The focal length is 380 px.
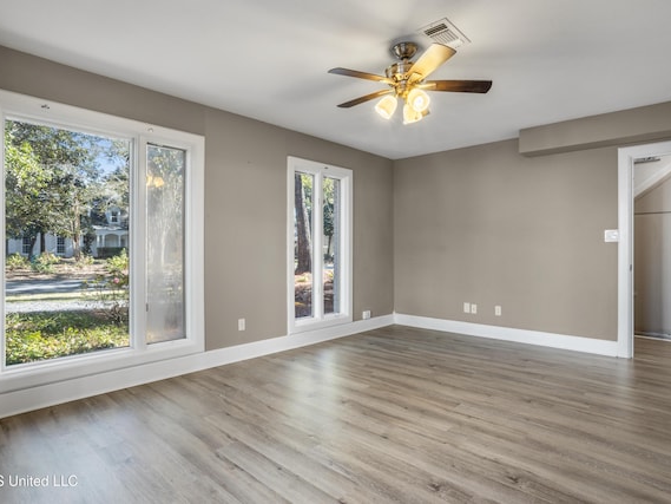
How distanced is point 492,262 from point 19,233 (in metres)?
4.97

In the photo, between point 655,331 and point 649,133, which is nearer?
point 649,133

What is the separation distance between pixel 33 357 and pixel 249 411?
1732mm

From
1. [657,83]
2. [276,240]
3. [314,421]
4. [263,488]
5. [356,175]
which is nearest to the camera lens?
[263,488]

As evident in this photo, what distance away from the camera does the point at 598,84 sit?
3.21 meters

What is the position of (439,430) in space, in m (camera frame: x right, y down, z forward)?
(0.69, 1.17, 2.50)

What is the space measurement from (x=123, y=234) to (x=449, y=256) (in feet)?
13.4

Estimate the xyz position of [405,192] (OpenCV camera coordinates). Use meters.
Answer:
(1.10, -0.93, 6.01)

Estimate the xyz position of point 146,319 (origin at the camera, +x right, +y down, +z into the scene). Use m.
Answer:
(-1.70, 0.61, 3.55)

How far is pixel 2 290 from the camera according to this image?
2.83m

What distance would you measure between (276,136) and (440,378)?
3.18 metres

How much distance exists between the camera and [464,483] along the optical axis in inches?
76.3

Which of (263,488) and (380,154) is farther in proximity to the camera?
(380,154)

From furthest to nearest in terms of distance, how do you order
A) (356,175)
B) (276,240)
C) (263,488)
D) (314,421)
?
(356,175)
(276,240)
(314,421)
(263,488)

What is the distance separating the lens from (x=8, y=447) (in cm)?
238

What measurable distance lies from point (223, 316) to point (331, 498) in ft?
8.26

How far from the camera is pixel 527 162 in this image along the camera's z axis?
4.76 metres

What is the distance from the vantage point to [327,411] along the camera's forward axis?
2.84 meters

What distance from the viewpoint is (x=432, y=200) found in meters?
5.68

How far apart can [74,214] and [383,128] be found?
322 cm

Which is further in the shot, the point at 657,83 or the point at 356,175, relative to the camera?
the point at 356,175

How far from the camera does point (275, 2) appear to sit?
2.25m

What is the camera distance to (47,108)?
2987mm
